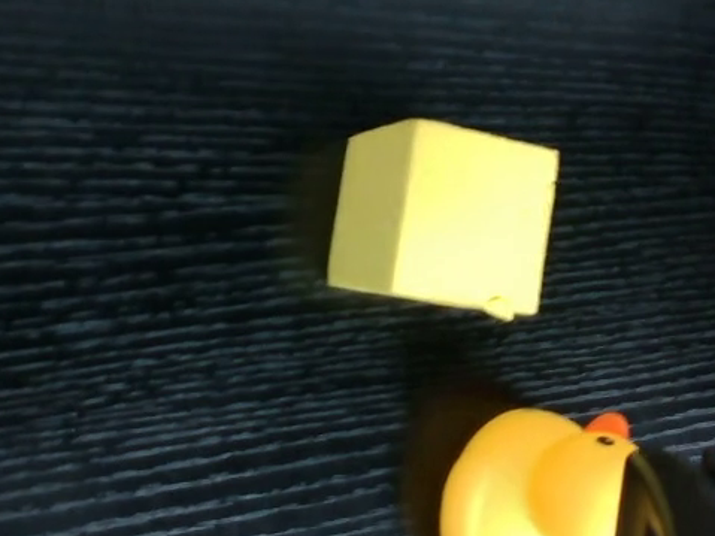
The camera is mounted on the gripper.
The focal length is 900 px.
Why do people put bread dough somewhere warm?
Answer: Warmth helps the yeast work so the dough rises faster.
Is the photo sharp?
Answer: No, the photo looks a bit soft and blurry.
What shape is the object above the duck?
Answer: It is shaped like a cube.
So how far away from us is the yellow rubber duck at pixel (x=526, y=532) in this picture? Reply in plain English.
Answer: I'd estimate 8.1 in.
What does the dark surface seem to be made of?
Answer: It looks like dark wood or a wood-grain laminate.
